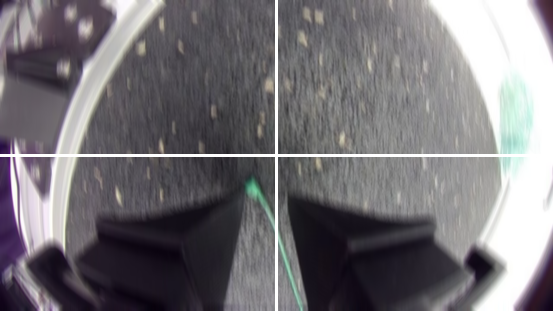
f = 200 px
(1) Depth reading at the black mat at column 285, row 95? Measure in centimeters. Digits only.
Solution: 11.4
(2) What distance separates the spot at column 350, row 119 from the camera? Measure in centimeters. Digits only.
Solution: 12.0
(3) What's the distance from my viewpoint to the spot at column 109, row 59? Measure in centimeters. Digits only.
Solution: 9.0
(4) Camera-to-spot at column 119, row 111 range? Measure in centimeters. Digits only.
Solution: 10.4
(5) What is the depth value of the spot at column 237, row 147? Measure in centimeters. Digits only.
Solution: 11.5
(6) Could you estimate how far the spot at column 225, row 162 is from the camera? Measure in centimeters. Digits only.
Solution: 11.5
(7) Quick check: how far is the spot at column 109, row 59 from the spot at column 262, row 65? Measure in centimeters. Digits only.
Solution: 10.6
